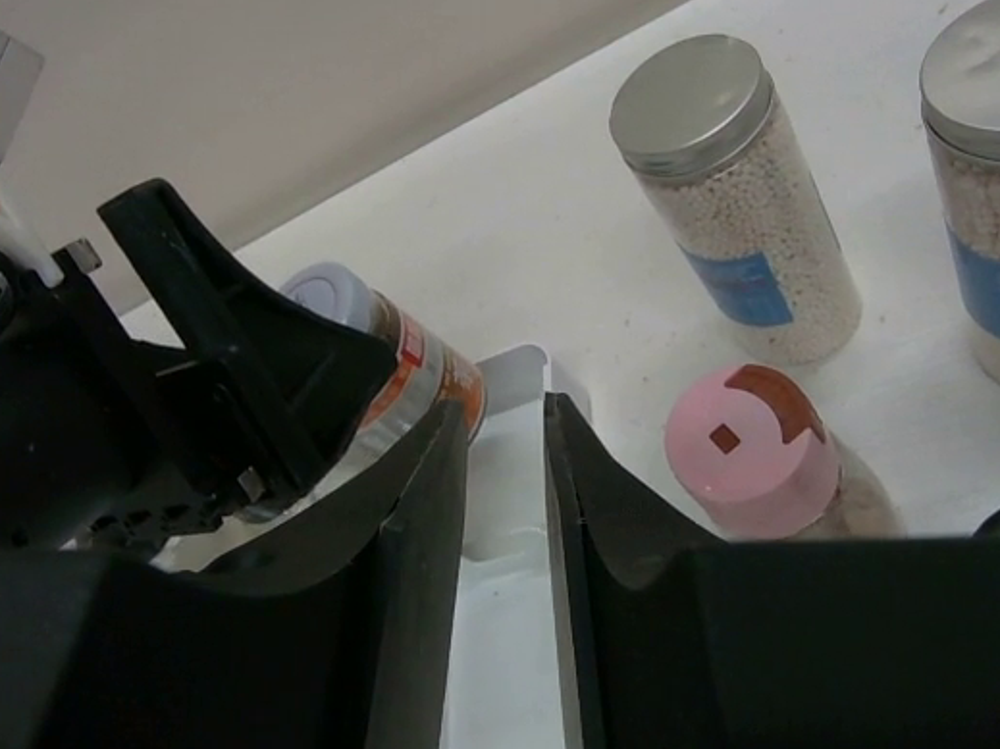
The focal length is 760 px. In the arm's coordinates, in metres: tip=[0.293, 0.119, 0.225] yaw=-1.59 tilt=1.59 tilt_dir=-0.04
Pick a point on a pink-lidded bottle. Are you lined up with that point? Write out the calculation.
Pink-lidded bottle: at (746, 445)
Going straight down, the gripper lands at: (812, 673)
Offset right in the picture ≈ 0.021 m (measured parallel to the ground, though from here the point appears left of the landing spot)
Offset up in the picture ≈ 0.036 m
Picture right, in the arm's axes = (cos(yaw), sin(yaw)) = (cos(-1.59), sin(-1.59)) = (-0.019, -1.000)
Picture up, in the arm's axes = (-sin(yaw), cos(yaw)) = (1.000, -0.019)
Move = offset right * picture right + offset up * picture up = 0.021 * (-0.019, -1.000) + 0.036 * (1.000, -0.019) = (0.036, -0.022) m
New position = tip + move = (0.293, 0.119) + (0.036, -0.022) = (0.329, 0.097) m
Distance to move = sqrt(0.036^2 + (-0.022)^2) = 0.042 m
Lined up (within 0.02 m)? 0.042 >= 0.02, so no
